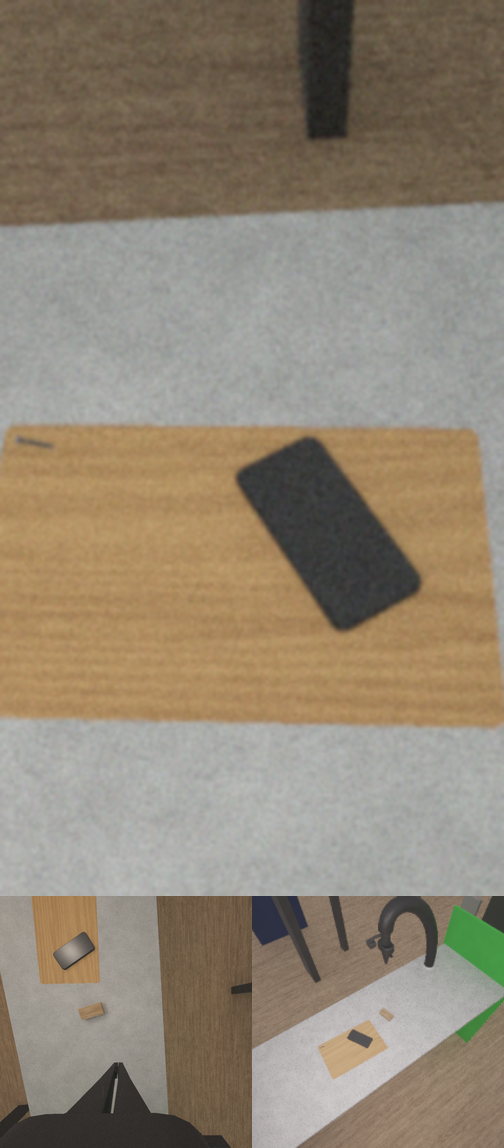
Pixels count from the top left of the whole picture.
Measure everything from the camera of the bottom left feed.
- Looking at this photo, what's the depth of pixel (155, 1088), in cm?
- 47.0 centimetres.
- How far off is pixel (12, 918) from whoever took this picture, in cm?
- 39.4 centimetres.
- need distance the phone at (74, 951) to the block at (91, 1010)
In cm, please.
- 22.1 centimetres.
- Estimate depth: the phone at (74, 951). In cm, please.
- 39.9 centimetres.
